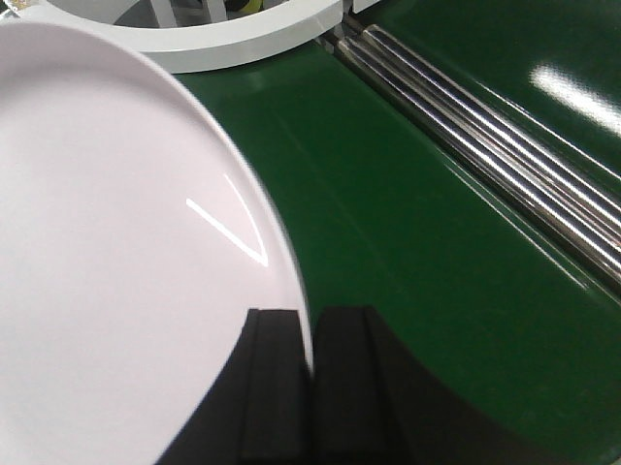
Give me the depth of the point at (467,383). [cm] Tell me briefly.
The estimated depth of the point at (467,383) from the camera is 36.7 cm.

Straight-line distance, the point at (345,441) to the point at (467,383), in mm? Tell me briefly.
Between the point at (345,441) and the point at (467,383), the distance is 328 mm.

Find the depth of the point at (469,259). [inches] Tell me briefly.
From the viewpoint of this photo, the point at (469,259) is 16.5 in away.

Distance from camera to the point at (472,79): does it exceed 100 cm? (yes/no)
no

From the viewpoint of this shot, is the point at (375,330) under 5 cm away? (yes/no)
no

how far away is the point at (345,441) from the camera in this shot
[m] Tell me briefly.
From the lens, the point at (345,441) is about 0.073 m away.

